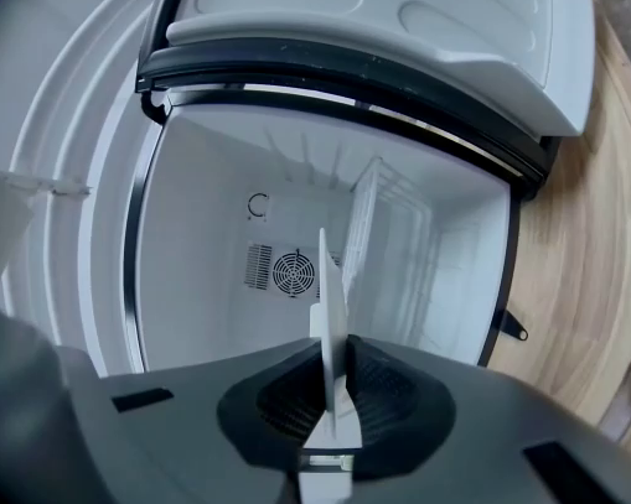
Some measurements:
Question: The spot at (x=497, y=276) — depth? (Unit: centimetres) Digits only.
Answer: 16.6

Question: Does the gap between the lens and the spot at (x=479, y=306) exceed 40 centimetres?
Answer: no

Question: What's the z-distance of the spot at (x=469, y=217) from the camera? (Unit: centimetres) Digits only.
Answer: 22.0

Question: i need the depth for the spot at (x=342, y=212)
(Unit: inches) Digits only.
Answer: 14.3

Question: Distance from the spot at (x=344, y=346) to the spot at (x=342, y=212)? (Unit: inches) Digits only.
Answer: 11.6

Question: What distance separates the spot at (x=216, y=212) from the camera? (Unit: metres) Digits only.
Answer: 0.292

